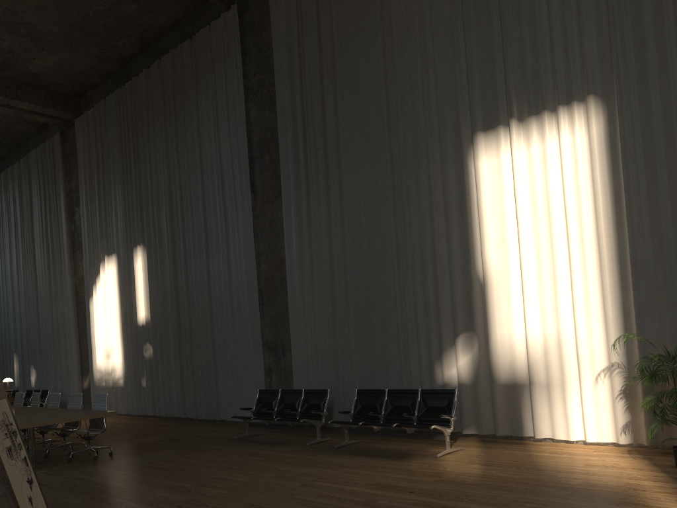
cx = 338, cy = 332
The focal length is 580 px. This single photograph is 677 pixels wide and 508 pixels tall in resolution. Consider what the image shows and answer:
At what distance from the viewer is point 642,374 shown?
6.35 metres

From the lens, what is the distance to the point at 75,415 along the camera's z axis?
8696 millimetres

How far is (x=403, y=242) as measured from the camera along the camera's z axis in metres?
9.27

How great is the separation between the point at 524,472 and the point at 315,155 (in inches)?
269

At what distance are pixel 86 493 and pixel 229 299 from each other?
6.08 m

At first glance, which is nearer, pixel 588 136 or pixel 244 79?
pixel 588 136

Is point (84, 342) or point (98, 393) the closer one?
point (98, 393)

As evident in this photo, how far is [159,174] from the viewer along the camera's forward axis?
1414 cm

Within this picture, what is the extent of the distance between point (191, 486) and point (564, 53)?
7188 mm

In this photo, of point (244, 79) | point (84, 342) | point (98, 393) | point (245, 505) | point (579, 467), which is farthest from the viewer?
point (84, 342)

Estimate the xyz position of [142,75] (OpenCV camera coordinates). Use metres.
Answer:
(-4.89, -6.42, 14.50)

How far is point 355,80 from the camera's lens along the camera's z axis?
32.4 feet

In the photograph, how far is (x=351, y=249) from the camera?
33.1ft

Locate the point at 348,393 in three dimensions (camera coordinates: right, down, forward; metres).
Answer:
(0.18, 1.07, 10.22)

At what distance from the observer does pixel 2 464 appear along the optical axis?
7.55 feet

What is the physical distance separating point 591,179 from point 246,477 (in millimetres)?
5710

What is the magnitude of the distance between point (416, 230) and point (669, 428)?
4470 mm

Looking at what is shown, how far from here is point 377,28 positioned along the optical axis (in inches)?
373

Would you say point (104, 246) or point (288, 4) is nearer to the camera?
point (288, 4)

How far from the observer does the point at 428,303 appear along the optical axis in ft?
29.6

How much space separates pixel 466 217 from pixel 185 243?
739 cm

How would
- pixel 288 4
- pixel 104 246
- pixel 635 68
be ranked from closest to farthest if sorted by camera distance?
pixel 635 68, pixel 288 4, pixel 104 246

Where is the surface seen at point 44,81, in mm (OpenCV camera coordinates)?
(-8098, -6929, 16011)
